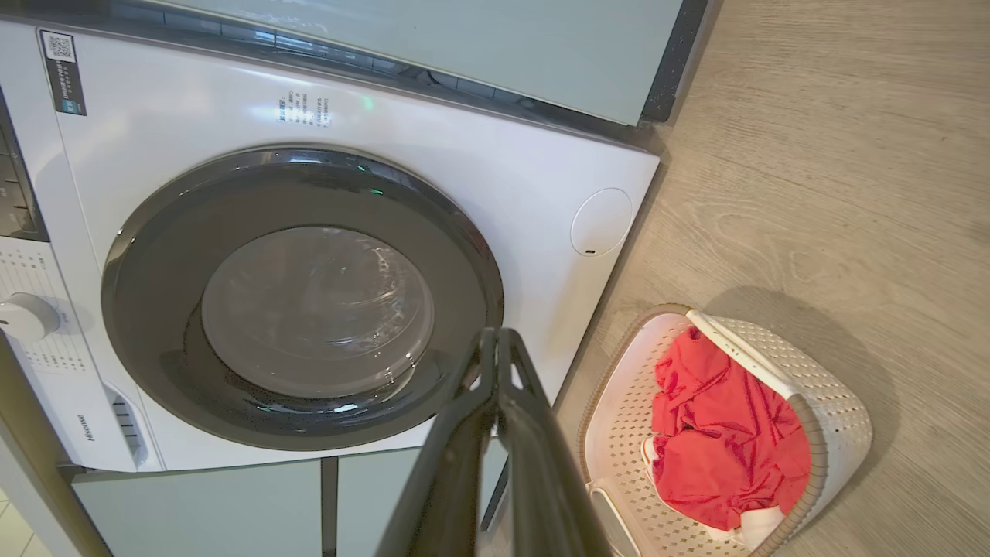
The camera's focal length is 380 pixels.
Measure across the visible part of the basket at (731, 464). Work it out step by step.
Physical size ≈ 24.9 cm
Edge pixels: (597, 389), (818, 512)
Apparent size = √((818 - 597)² + (512 - 389)²) = 253 px
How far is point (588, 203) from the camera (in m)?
0.573
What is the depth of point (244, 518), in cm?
70.5
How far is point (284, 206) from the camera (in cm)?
41.7
